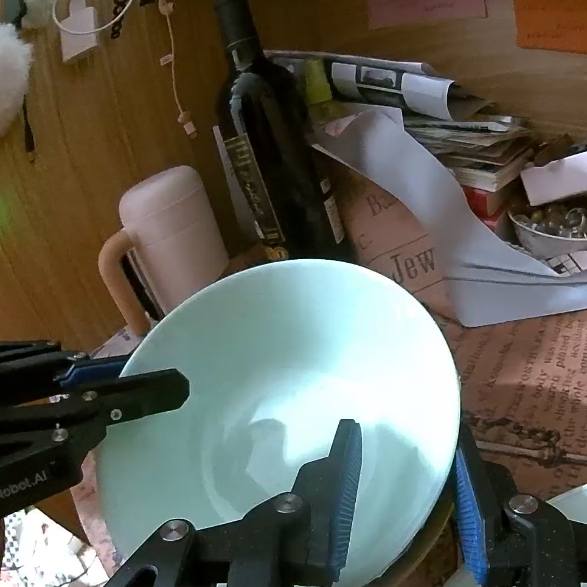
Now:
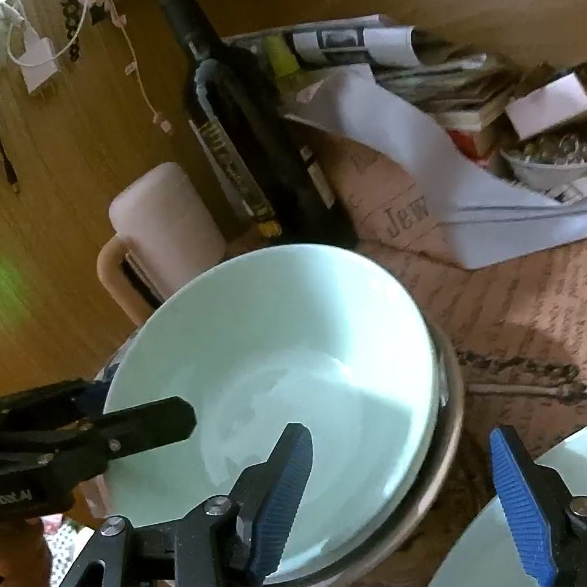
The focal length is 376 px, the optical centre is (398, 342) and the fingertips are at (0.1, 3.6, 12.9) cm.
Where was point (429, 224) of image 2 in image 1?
[434, 277]
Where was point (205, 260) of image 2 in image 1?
[207, 272]
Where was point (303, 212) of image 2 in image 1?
[313, 243]
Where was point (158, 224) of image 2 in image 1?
[166, 227]
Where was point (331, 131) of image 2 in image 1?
[353, 168]
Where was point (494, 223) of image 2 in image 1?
[495, 284]
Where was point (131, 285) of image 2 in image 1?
[129, 283]
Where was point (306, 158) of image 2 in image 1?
[325, 190]
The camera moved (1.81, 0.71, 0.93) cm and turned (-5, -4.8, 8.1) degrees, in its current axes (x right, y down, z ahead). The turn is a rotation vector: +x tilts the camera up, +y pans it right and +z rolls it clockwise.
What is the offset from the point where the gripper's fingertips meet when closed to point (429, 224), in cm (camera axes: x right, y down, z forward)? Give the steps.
Match in image 1: (434, 277)
Lens distortion: small
Corrected for the turn = (434, 277) rotated by (5, 4.8, -8.1) degrees = (455, 235)
Disparity in x = 455 - 429 = 26 px
Pixels from centre = 455 - 398 = 57 px
Depth = (focal length * move right - pixels from centre * move ahead) / disparity = (376 * 1.81 - 57 * 0.93) / 26 = (680.56 - 53.01) / 26 = 627.55 / 26 = 24.1 cm
Right of the camera ~ 2.1 cm
Down from the camera ~ -7.9 cm
From the fingertips = (right, down, depth) - fingertips = (2.1, -7.9, 24.1) - (0.1, 3.6, 12.9) = (2.0, -11.5, 11.2) cm
Between the fingers? no
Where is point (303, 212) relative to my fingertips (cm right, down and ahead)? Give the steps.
Match in image 1: (313, 243)
Lens distortion: too large to triangulate
Depth by eye ~ 27.2 cm
Right of the camera ~ -7.3 cm
Down from the camera ~ -10.0 cm
From the fingertips = (right, down, depth) - fingertips = (-7.3, -10.0, 27.2) - (0.1, 3.6, 12.9) = (-7.4, -13.6, 14.3) cm
Between the fingers? no
